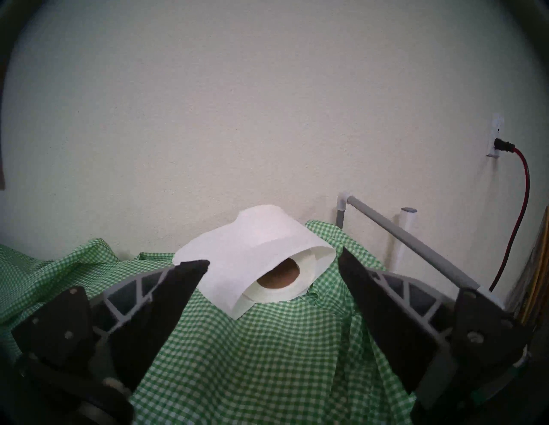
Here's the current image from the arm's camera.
In camera coordinates, the white tissue roll at pixel (261, 246) has a depth of 19.8 centimeters.
Along the camera's viewing axis, the surface at (443, 62) is 32.6 centimeters out.
Between the surface at (118, 237) and the surface at (252, 17), the one lying at greater depth is the surface at (118, 237).
Looking at the surface at (384, 185) and the surface at (128, 52), the one further back is the surface at (384, 185).
The surface at (443, 97) sits 35.1 centimeters from the camera.
The z-distance from the camera to the surface at (268, 195) is 37.1 centimeters.
